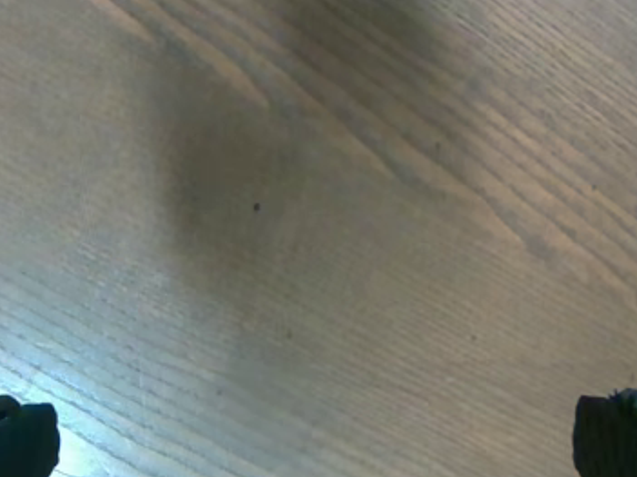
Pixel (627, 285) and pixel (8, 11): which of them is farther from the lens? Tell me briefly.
Pixel (627, 285) sits farther back.

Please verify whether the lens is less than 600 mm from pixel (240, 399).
Yep

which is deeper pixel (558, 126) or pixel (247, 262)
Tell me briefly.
That's pixel (558, 126).

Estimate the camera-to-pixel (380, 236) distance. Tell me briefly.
The camera is 307 mm from pixel (380, 236).

